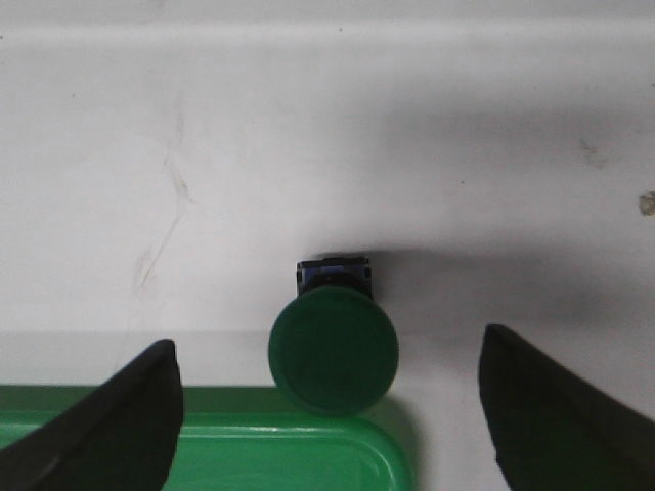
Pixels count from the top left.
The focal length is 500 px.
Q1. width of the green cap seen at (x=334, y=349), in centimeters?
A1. 3.8 cm.

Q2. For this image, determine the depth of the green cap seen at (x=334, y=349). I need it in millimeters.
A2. 148 mm.

